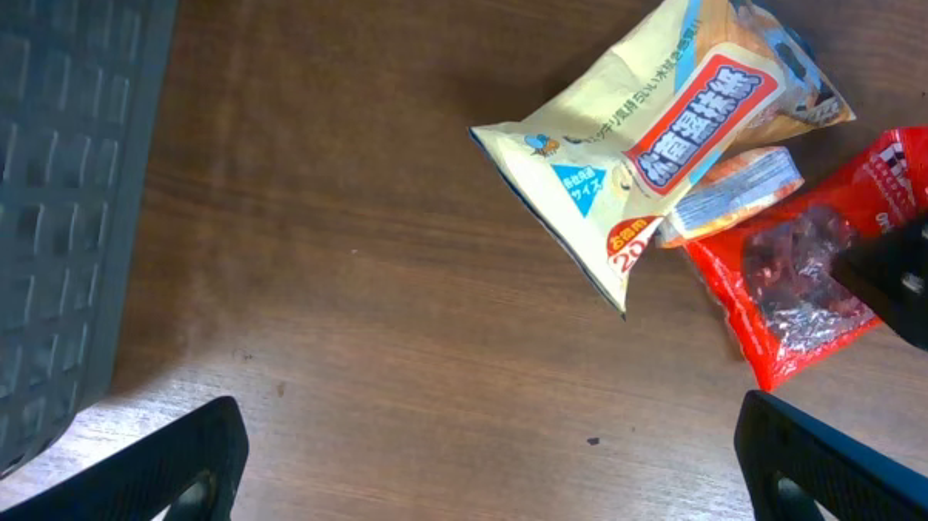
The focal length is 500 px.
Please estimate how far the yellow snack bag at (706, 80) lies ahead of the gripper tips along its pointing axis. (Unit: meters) 0.223 m.
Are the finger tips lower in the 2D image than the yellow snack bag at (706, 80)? Yes.
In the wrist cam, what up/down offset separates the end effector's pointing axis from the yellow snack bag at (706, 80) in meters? Up 0.032 m.
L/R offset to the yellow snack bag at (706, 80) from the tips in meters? Right 0.120 m.
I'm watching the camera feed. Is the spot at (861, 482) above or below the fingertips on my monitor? Below.
